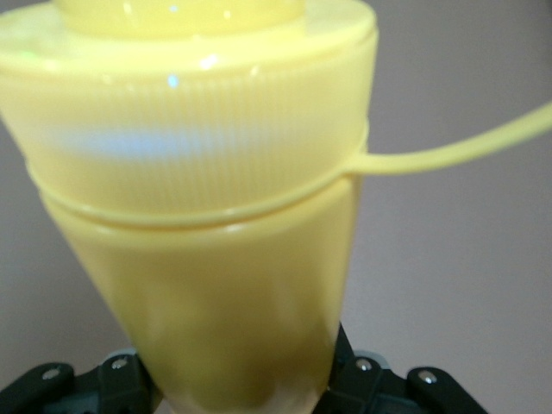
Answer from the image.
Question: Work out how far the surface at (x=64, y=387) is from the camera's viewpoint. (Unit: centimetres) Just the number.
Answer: 10.1

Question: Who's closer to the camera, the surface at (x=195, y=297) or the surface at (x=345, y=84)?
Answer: surface at (x=195, y=297)

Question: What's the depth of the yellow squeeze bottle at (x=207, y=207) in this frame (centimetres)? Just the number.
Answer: 7.3

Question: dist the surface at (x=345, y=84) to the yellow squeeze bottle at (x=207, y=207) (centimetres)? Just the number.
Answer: 24.5

